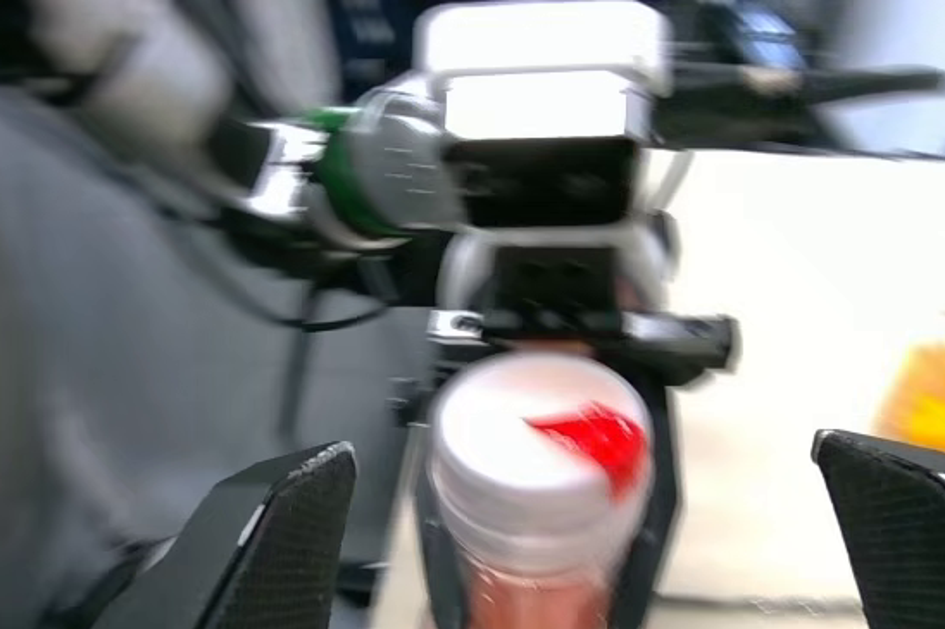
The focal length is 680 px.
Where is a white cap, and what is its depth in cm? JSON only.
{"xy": [528, 504], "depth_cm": 10.3}
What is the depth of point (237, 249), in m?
0.352
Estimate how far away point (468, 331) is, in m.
0.173
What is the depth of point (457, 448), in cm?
10.7
